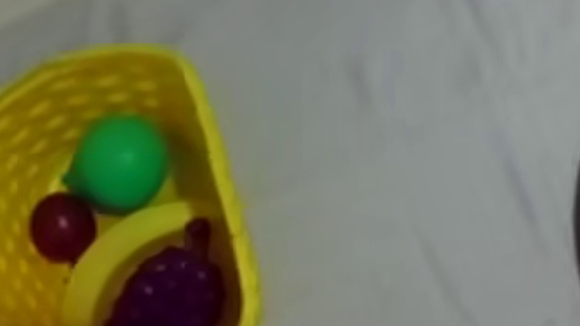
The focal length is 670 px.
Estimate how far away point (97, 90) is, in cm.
44.6
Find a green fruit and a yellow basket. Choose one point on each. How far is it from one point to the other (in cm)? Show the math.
Green fruit: pixel (118, 173), depth ≈ 45.2 cm
Yellow basket: pixel (12, 147), depth ≈ 45.4 cm
Offset in the image plane ≈ 7.8 cm
Depth offset = 45.4 - 45.2 = 0.2 cm
Total distance = sqrt(offset in the image plane^2 + depth offset^2) = sqrt(7.8^2 + 0.2^2) = 7.8 cm
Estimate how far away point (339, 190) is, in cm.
46.8
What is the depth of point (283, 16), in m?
0.515
